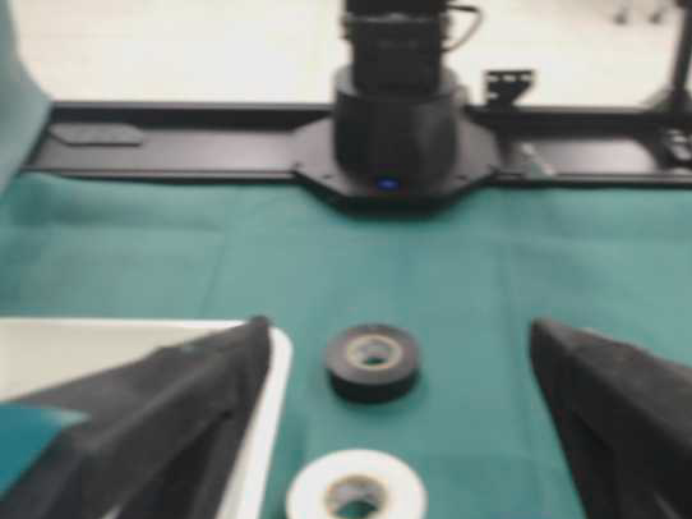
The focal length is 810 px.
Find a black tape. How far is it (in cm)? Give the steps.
Location: (373, 361)
Endpoints: (327, 363), (419, 363)
Size in pixels = 419 − 327 = 92 px
Real size ≈ 6.4 cm
Depth = focal length × real size ÷ size in pixels = 810 × 6.4 ÷ 92 = 56.3 cm
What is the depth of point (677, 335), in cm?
62.2
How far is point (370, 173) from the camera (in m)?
0.774
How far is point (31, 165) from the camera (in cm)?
83.7
